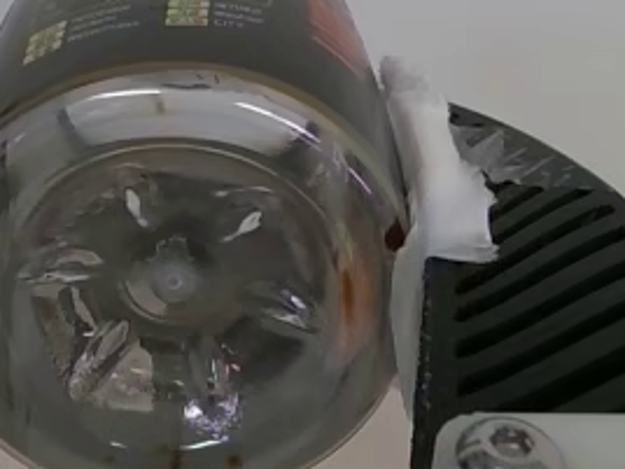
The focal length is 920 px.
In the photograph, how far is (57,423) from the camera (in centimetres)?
10.6

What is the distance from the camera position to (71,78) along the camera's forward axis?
0.095m

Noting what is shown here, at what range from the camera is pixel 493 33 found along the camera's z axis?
37.1 cm

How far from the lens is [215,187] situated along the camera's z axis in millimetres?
98

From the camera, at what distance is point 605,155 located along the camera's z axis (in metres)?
0.384

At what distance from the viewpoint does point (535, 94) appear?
37.9 centimetres

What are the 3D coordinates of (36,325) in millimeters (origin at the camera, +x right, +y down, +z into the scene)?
(-31, 10, 103)

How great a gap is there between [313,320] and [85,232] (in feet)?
0.090

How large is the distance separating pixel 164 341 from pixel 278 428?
17mm

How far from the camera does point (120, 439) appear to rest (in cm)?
10.7

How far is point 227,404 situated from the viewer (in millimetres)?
108

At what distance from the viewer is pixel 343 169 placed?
0.098 m

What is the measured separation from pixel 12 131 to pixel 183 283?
0.025 meters

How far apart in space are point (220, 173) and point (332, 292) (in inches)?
0.74

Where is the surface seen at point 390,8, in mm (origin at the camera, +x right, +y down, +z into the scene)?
(32, -94, 374)

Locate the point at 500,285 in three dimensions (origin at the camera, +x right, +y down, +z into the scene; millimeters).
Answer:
(17, 5, 88)
